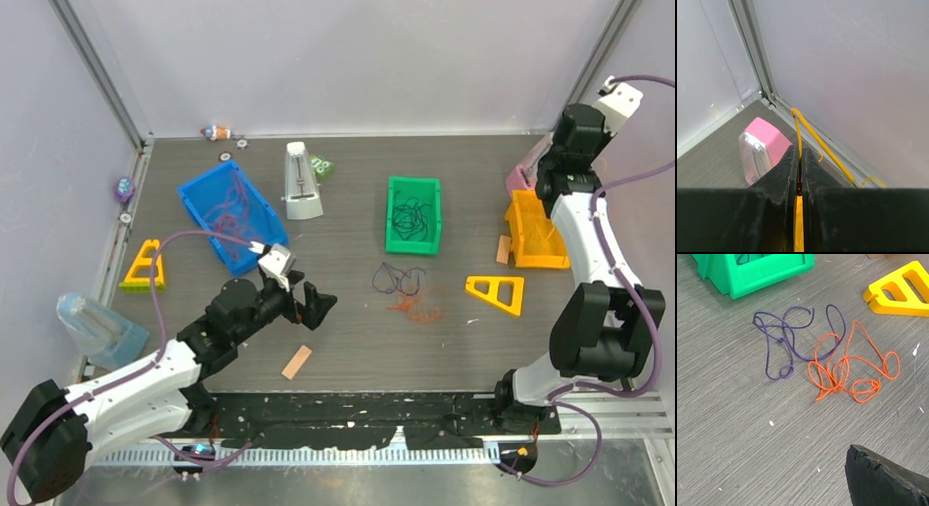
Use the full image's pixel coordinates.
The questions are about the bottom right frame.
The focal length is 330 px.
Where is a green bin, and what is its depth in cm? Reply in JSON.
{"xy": [767, 269], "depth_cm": 35.0}
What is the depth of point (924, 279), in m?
0.466
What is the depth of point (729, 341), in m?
0.344
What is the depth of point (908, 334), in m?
0.428
